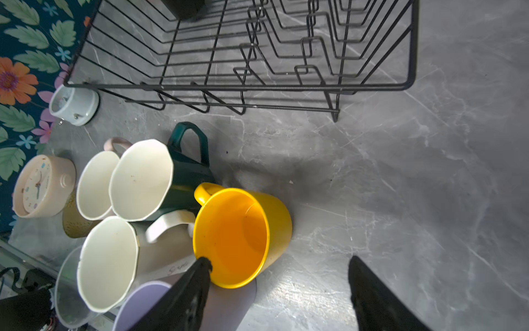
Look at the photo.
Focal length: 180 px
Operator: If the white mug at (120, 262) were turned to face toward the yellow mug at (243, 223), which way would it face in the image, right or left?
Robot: right
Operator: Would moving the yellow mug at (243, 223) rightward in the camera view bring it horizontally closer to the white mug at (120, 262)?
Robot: no
